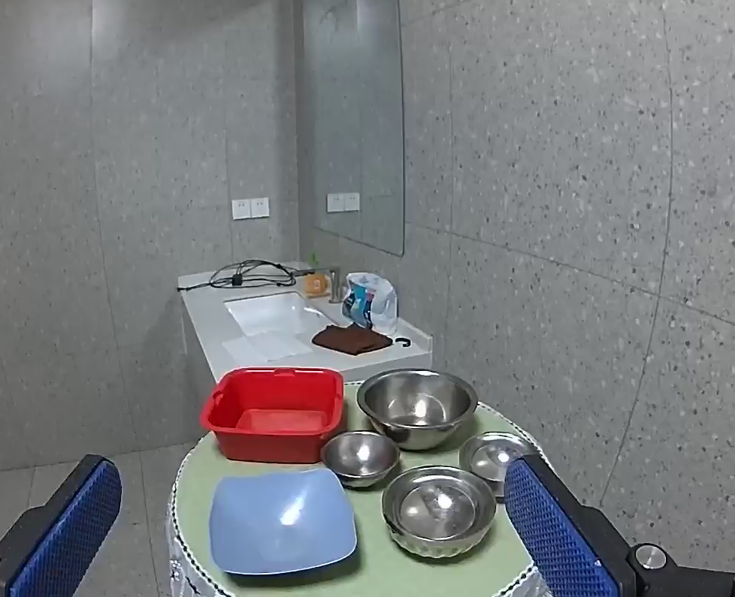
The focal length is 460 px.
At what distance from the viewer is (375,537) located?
0.540 meters

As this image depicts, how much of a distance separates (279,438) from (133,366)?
1671 millimetres

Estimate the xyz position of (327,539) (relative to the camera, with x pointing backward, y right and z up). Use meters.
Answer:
(-0.504, -0.042, -0.292)

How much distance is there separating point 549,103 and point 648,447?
66.2cm

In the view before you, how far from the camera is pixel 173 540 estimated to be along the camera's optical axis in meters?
0.522

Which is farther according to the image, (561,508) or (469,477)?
(469,477)

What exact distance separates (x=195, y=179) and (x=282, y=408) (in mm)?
1460

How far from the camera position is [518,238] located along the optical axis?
3.138 ft

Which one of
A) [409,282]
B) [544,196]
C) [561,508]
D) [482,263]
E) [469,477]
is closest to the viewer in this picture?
[561,508]

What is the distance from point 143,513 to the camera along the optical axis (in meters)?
1.645

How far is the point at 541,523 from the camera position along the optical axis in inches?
3.70

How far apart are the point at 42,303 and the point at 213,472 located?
1.649 metres

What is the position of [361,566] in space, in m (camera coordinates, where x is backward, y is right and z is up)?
(-0.490, 0.001, -0.322)

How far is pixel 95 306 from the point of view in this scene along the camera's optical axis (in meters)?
1.849

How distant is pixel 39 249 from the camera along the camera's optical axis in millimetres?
1661

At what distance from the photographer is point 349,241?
1747 millimetres

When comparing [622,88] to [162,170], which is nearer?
[622,88]

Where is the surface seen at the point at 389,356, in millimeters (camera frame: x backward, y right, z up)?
(-1293, 63, -162)

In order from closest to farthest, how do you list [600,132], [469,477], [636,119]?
[469,477], [636,119], [600,132]

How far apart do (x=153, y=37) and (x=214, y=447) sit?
6.107 feet

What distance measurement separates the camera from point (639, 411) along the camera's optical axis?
2.328 feet

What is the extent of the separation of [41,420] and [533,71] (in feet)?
7.995
